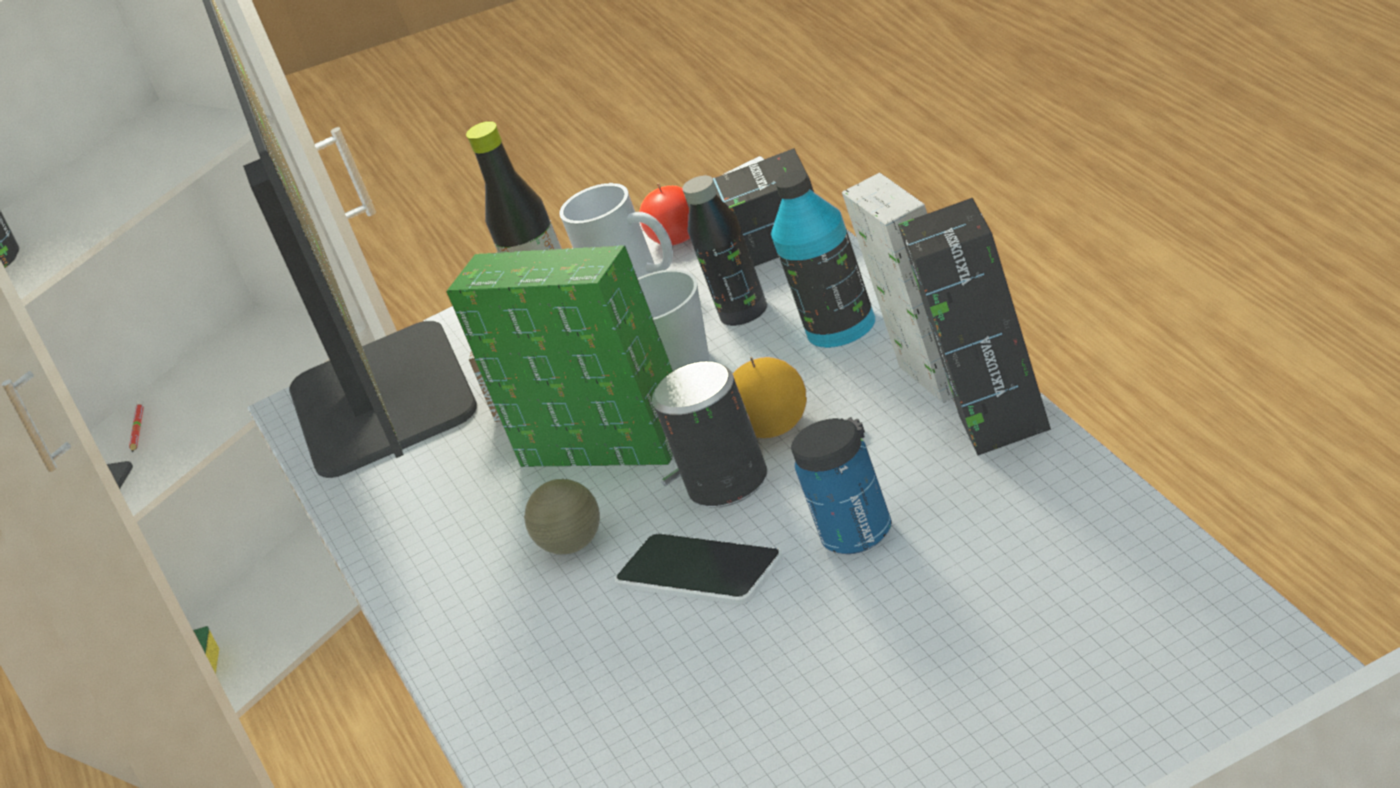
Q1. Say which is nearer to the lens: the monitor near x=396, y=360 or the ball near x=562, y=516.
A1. the ball

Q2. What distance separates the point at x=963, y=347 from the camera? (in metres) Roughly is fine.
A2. 2.3 meters

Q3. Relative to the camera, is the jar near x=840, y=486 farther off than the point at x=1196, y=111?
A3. no

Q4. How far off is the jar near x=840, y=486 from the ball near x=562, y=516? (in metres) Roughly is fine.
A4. 0.3 meters

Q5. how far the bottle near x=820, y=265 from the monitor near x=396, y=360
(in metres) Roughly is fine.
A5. 0.5 meters

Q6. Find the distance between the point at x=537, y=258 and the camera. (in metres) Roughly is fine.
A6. 2.5 meters

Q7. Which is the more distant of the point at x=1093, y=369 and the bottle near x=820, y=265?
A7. the point at x=1093, y=369

